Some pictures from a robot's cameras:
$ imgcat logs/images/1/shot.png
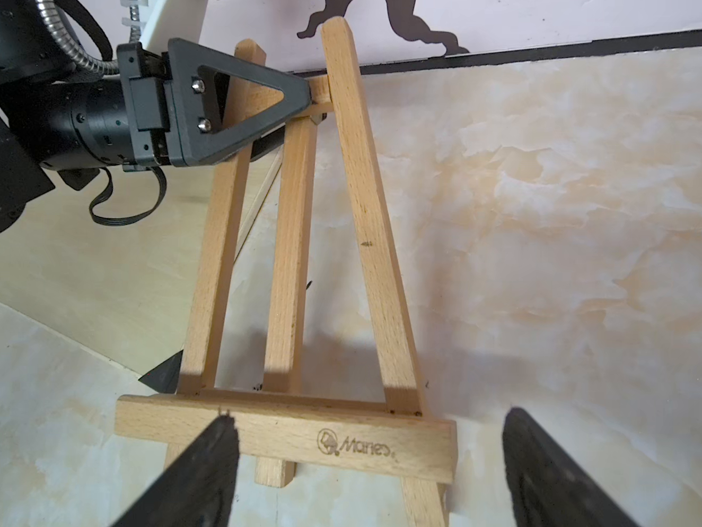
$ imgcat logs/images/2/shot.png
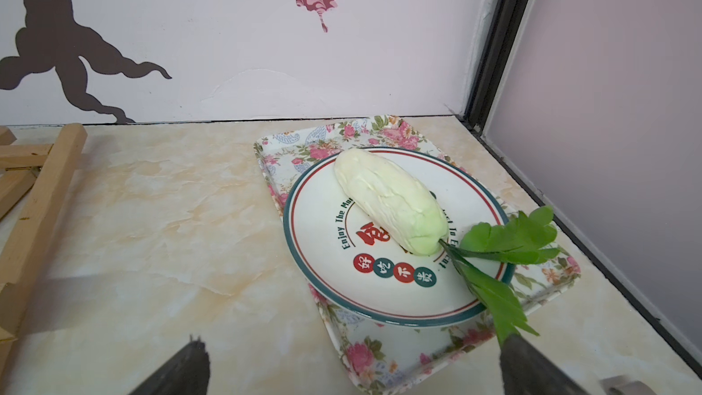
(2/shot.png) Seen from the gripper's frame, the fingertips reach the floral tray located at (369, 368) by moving 0.8 cm right, 10.0 cm down and 6.4 cm forward.
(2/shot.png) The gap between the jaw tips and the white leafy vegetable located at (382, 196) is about 17.8 cm.
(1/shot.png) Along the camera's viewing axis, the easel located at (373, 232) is 18.6 cm out.
